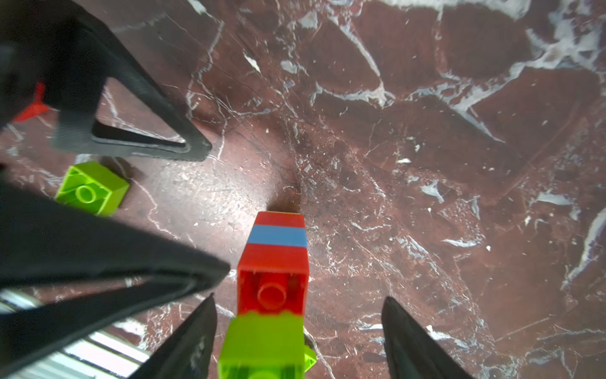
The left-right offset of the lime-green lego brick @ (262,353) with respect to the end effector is 14 millimetres left.
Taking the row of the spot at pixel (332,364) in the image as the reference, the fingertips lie above it.
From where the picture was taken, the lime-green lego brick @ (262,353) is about 81 millimetres away.
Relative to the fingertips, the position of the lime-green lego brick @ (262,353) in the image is lower.
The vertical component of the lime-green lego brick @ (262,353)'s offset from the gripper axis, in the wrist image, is 2 millimetres down.
